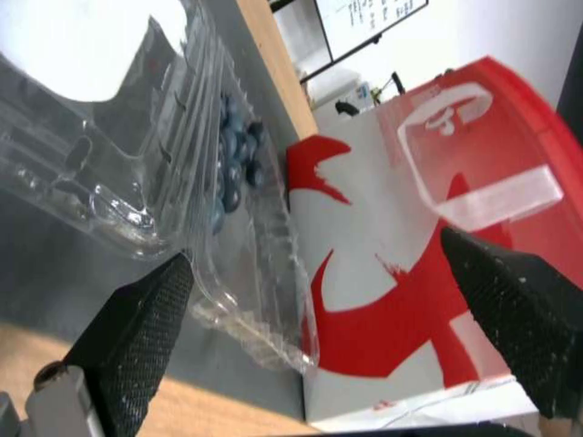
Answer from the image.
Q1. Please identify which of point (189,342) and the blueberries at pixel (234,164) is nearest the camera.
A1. point (189,342)

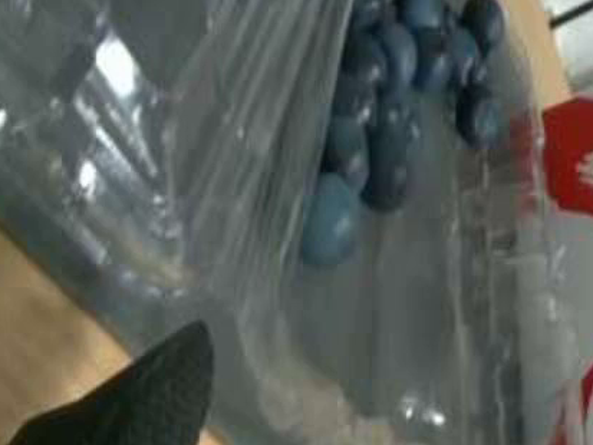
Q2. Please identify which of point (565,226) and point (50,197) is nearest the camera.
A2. point (50,197)

